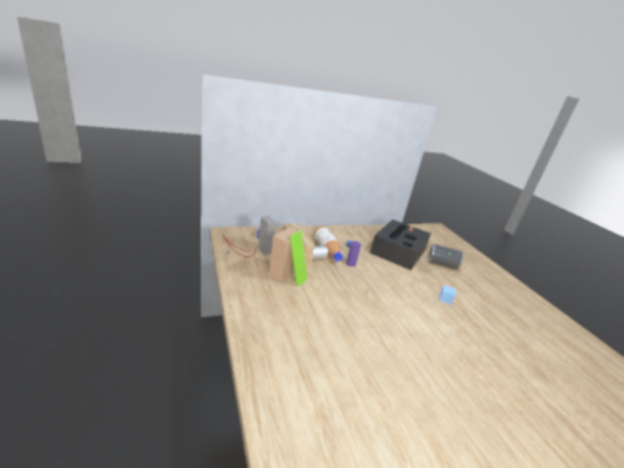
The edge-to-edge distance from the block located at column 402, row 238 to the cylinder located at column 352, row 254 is 4.1 inches.
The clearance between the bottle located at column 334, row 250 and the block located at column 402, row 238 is 5.1 inches.
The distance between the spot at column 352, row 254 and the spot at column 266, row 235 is 11.7 inches.
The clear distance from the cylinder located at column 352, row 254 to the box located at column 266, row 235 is 10.1 inches.
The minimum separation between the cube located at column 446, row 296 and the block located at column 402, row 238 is 5.4 inches.
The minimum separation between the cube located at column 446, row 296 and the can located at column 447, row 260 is 6.7 inches.
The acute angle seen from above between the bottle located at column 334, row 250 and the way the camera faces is 25°.
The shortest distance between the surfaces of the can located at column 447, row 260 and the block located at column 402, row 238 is 0.8 inches.
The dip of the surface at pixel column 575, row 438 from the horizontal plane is 0°.
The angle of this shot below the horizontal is 27°.
